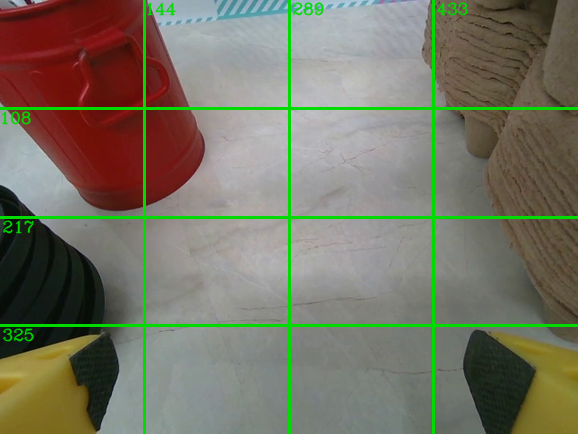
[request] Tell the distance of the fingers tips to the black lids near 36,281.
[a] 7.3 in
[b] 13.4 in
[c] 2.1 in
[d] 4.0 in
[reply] d
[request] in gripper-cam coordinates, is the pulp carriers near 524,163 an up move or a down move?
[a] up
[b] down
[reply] a
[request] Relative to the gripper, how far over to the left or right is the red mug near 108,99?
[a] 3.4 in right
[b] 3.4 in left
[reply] b
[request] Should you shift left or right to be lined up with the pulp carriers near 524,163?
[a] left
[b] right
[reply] b
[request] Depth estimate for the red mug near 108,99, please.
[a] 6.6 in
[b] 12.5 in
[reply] a
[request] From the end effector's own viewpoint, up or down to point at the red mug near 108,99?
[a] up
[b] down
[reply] a
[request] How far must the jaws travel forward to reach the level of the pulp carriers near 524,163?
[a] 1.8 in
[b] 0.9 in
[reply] a
